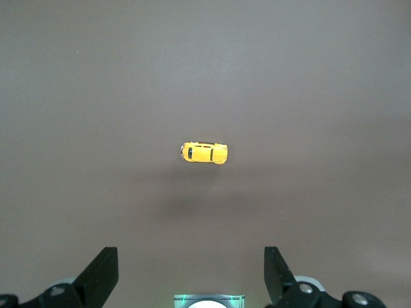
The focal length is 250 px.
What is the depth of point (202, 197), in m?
0.63
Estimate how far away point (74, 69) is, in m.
0.57
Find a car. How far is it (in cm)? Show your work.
Pixel: (204, 152)
Endpoints: (181, 151), (227, 154)
Span in the image = √((227 − 181)² + (154 − 151)²) = 46 px
Real span ≈ 10.9 cm
Depth = focal length × real span ÷ span in the image = 250 × 10.9 ÷ 46 = 59.2 cm
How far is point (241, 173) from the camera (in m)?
0.61
